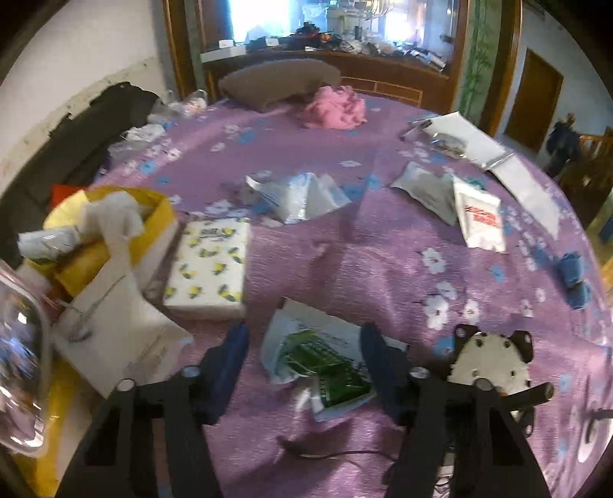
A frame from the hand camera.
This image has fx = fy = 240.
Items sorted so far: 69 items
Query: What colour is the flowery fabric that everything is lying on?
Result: Purple
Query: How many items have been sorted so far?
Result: 69 items
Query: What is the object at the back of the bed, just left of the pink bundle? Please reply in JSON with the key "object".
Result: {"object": "pillow"}
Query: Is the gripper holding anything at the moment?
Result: No, the gripper's jaws are open with nothing held between them.
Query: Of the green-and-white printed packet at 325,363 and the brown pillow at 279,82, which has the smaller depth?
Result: The green-and-white printed packet sits closer.
